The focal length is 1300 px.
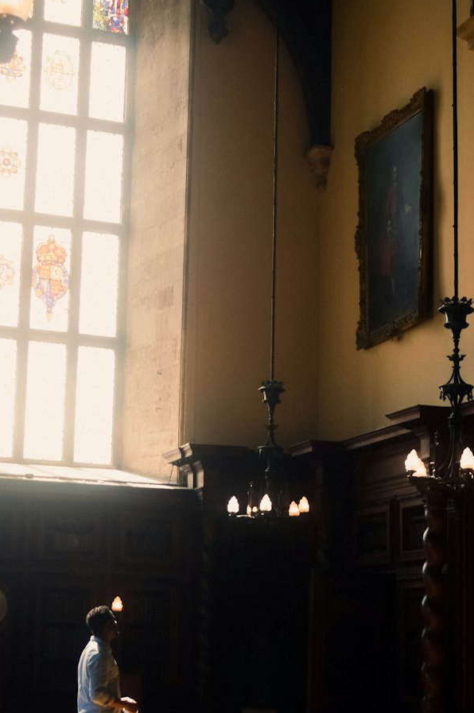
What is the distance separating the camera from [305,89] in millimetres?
13848

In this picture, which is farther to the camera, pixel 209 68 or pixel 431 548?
pixel 209 68

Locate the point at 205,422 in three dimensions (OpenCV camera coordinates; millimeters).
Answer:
(-315, 662, 12957)

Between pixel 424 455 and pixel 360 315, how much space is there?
100 inches

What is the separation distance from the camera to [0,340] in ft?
43.7

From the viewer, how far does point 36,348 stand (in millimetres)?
13444

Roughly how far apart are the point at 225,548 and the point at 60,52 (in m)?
5.69

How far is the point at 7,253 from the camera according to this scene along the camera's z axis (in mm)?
13510

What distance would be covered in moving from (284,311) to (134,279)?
1665 mm

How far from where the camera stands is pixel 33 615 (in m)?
11.8

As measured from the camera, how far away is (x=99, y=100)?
14.3 metres

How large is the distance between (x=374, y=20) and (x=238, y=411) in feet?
13.5

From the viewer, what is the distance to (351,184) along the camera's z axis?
13.2m

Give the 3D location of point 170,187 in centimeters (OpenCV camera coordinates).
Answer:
(-69, -175, 1356)

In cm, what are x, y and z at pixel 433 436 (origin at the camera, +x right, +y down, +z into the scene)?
(156, 64, 1034)

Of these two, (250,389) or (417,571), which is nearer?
(417,571)

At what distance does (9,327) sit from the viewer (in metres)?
13.3

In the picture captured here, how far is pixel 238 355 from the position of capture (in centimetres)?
1323

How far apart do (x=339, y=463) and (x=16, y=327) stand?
3689mm

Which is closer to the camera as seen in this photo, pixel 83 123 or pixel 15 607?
pixel 15 607

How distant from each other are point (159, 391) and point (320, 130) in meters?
3.23
